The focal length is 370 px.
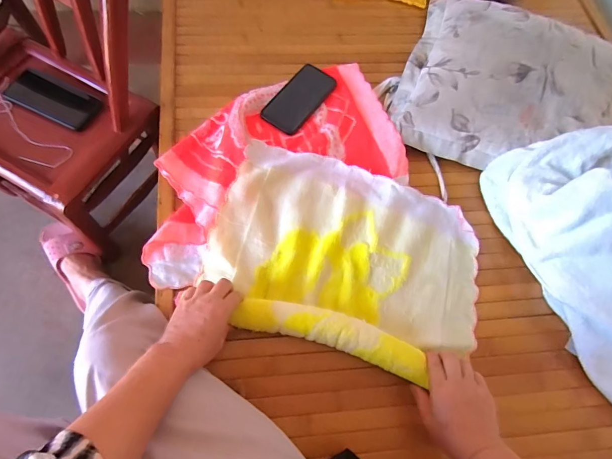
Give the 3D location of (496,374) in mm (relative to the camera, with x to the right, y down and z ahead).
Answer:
(272, 209, 553)

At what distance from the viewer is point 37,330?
75.6 cm

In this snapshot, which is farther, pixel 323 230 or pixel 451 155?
pixel 451 155

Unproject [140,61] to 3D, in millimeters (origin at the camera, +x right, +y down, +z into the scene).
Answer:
(-501, -507, 1065)

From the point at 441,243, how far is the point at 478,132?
20.4cm

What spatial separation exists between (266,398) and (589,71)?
2.501 ft

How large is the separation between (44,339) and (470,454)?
32.33 inches

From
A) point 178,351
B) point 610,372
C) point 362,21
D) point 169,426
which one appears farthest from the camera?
point 362,21

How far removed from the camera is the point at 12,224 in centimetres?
82.3

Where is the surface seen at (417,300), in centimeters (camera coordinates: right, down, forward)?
(16.9, 11.0, 57.9)

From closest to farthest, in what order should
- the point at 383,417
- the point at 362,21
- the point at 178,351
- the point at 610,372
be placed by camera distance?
the point at 178,351 → the point at 383,417 → the point at 610,372 → the point at 362,21

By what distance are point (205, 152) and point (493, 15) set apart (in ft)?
1.990

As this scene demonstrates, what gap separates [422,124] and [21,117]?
72.8 cm

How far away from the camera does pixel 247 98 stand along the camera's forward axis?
2.158 ft

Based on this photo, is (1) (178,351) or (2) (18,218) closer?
(1) (178,351)

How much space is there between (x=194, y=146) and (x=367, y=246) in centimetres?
33.7

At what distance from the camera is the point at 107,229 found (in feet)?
2.516

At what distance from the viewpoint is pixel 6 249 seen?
81.4cm

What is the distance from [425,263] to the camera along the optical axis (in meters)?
0.607

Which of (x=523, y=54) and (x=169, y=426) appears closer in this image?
(x=169, y=426)

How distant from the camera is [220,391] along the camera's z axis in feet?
1.360

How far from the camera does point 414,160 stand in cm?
70.2

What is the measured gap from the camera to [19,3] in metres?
0.822
